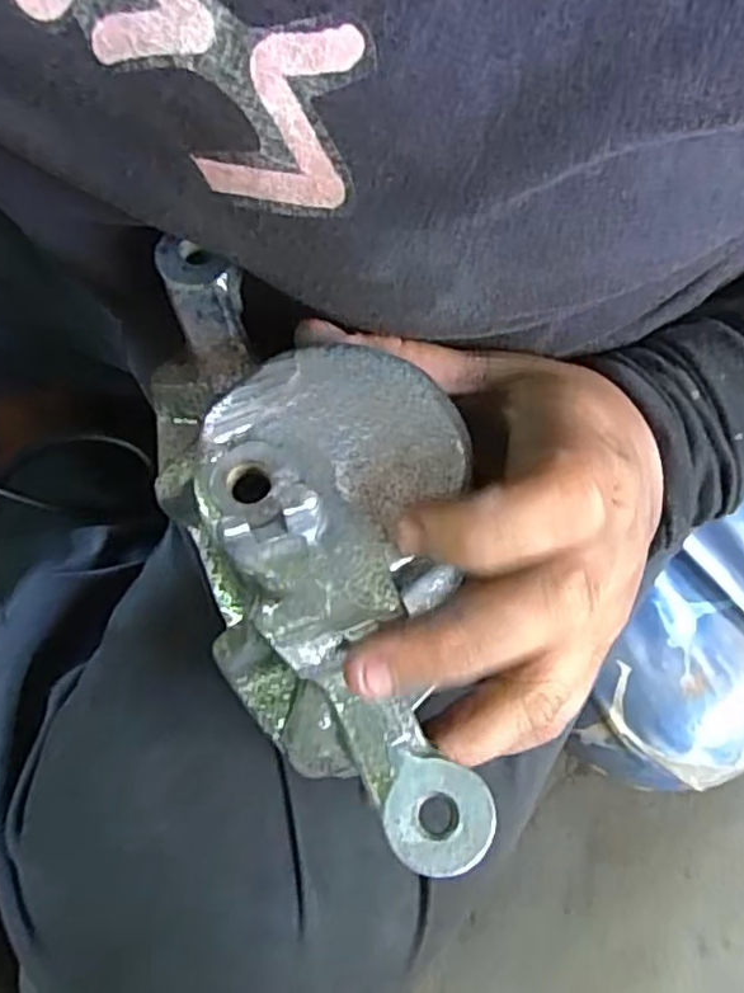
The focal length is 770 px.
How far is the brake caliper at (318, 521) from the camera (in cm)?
19.1
